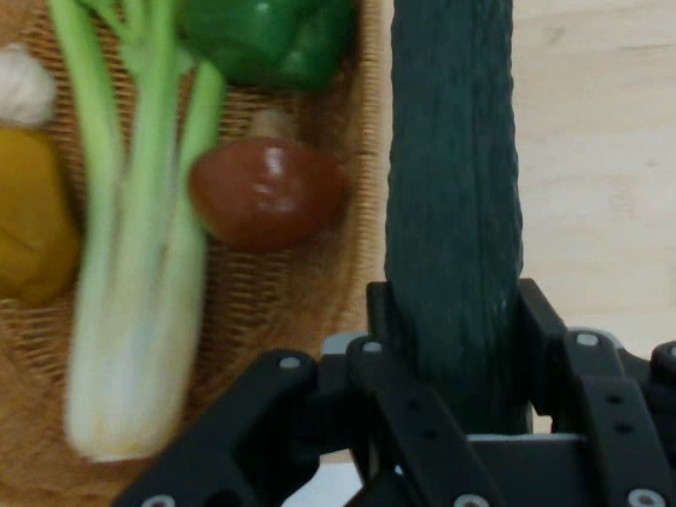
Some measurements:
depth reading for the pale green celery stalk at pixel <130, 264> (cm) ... 36
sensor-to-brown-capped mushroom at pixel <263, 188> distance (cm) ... 33
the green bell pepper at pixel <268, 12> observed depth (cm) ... 33
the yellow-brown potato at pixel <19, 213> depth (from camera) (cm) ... 36
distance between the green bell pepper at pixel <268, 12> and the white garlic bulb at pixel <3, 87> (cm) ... 16
